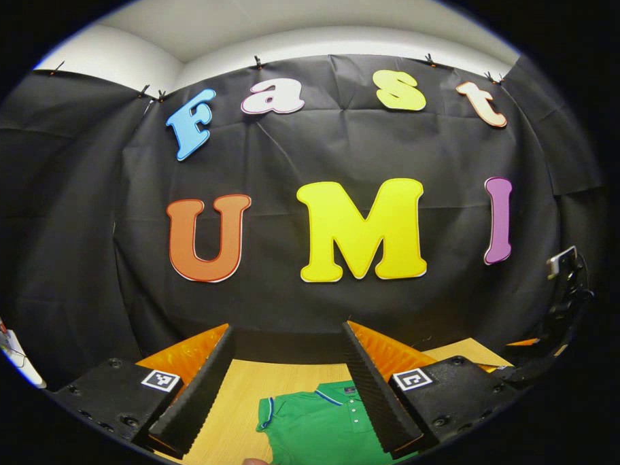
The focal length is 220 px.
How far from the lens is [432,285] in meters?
0.539

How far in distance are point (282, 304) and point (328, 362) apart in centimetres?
25.8

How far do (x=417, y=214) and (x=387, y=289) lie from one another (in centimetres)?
24.4

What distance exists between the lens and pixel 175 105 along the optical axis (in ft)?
2.276

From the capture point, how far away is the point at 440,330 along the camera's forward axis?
526 mm

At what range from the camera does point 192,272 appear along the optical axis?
0.563 m

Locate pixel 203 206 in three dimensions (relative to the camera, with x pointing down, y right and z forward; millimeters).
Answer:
(-91, -319, 594)

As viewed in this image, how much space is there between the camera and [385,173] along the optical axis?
1.848 feet

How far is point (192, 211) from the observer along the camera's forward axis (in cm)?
59.1

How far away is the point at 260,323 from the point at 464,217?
0.672 meters

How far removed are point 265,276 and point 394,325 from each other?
0.397 metres

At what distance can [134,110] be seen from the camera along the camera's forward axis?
595 millimetres

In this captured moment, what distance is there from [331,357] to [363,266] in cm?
32.2

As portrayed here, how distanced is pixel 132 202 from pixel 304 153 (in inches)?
24.30

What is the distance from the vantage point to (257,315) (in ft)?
1.779

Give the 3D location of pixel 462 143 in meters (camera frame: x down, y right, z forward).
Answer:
(-0.325, 0.499, 0.515)

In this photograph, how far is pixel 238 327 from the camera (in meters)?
0.541

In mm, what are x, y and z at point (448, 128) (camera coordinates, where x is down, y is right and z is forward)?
(-391, 471, 538)
